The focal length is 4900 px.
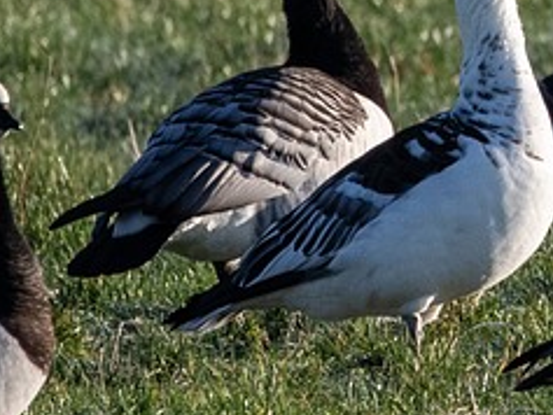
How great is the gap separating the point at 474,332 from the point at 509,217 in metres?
1.65

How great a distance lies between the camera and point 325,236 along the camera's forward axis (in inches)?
743

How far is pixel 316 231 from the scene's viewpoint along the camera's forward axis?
18955mm

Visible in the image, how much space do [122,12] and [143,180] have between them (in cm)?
1025

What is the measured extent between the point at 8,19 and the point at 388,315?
10561 millimetres

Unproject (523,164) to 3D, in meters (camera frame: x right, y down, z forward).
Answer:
(0.94, -0.16, 18.54)

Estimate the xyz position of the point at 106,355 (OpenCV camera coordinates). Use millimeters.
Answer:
(-671, 584, 19329)

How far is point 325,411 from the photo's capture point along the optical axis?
17.4 meters

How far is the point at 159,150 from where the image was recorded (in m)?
20.7

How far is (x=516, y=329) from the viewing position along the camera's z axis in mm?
19826

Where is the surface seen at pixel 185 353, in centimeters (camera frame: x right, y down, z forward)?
(-36, 58, 1939)

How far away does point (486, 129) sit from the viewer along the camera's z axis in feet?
61.5

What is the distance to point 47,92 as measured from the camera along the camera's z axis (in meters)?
27.5

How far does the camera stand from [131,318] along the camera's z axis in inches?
805

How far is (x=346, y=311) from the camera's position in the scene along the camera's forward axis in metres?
19.1

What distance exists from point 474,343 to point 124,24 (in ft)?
34.6

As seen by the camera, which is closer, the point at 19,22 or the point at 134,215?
the point at 134,215

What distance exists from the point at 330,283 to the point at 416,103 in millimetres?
8876

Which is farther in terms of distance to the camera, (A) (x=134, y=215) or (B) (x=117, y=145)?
(B) (x=117, y=145)

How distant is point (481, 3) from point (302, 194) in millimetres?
1714

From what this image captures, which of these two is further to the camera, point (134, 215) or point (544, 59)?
point (544, 59)
